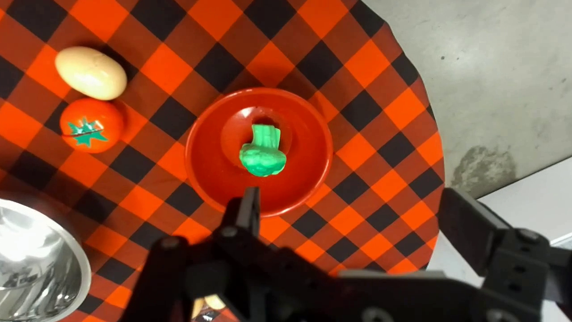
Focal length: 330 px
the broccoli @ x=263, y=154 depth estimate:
36.6cm
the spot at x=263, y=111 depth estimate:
39.1cm
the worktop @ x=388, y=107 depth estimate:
41.2cm
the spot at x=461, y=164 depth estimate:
115.4cm
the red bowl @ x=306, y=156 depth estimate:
40.2cm
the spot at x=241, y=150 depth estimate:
38.8cm
